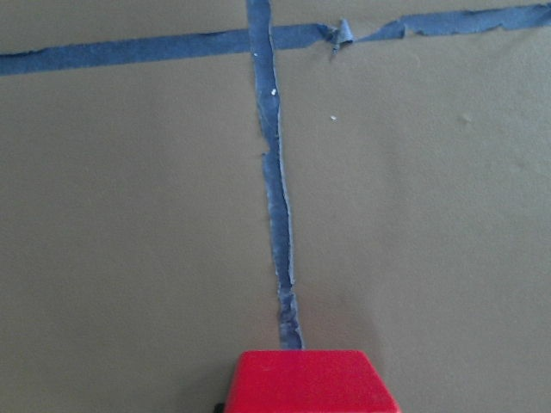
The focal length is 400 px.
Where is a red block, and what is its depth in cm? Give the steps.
Position in the image: (287, 380)
Edge pixels: (232, 381), (382, 381)
Apparent span = 382 - 232 = 150 px
Real span ≈ 4.8 cm
Depth = focal length × real span / apparent span = 400 × 4.8 / 150 = 12.8 cm
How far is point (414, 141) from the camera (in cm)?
16.6
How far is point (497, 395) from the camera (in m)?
0.161
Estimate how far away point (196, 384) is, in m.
0.158
